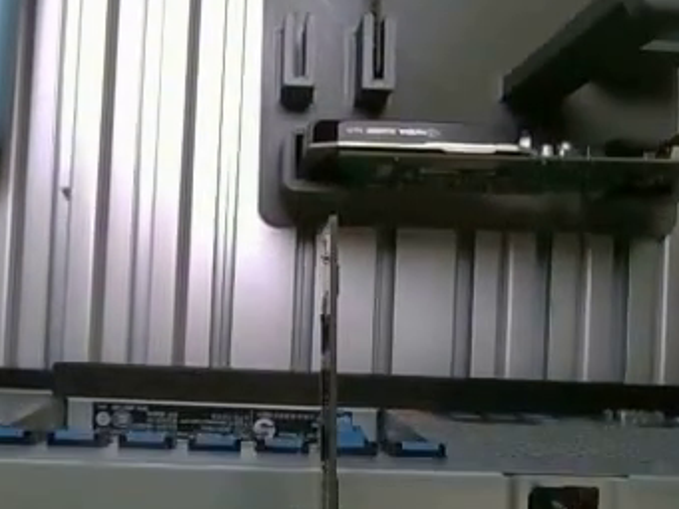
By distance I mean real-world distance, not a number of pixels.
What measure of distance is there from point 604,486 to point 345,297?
0.612ft

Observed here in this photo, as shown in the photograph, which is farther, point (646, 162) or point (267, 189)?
point (267, 189)

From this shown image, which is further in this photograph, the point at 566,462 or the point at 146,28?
the point at 146,28

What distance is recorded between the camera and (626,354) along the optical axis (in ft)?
1.316

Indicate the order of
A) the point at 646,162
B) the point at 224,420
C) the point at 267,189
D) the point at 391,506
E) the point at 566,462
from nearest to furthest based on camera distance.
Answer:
the point at 391,506
the point at 566,462
the point at 646,162
the point at 224,420
the point at 267,189

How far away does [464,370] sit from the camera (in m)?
0.389

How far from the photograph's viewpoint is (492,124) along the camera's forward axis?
1.285 ft

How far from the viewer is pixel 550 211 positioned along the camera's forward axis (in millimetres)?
394

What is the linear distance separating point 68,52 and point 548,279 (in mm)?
261

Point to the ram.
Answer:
[327, 356]

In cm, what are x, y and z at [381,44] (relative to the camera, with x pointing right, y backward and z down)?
(1.9, -37.4, -9.7)

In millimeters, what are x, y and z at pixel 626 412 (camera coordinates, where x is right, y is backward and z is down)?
(134, -375, 75)

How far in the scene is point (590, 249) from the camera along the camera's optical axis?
40.3 cm

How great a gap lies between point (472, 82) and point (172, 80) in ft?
0.479

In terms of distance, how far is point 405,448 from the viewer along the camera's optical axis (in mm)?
235

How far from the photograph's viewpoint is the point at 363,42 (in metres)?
0.372

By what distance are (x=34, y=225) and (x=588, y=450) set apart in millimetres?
262

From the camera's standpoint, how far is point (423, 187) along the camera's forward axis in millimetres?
356
